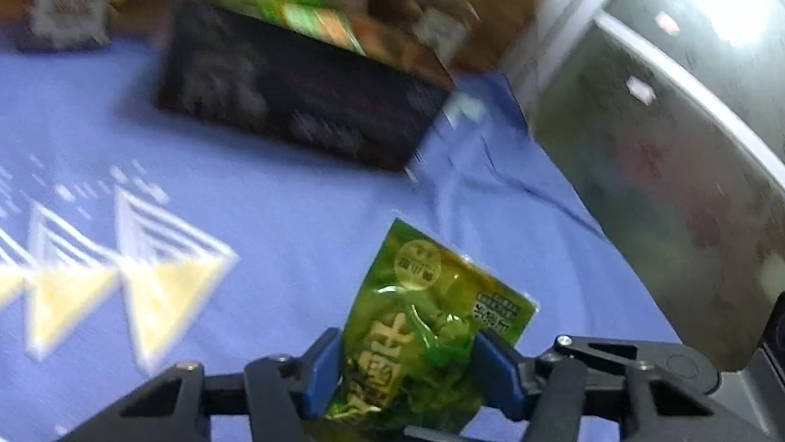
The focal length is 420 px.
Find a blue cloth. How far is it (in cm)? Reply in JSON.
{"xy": [312, 207], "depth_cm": 24.4}
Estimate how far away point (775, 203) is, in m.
0.41
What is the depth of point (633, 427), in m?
0.07
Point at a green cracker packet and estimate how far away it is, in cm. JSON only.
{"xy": [422, 304], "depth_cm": 15.1}
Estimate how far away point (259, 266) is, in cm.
19.4
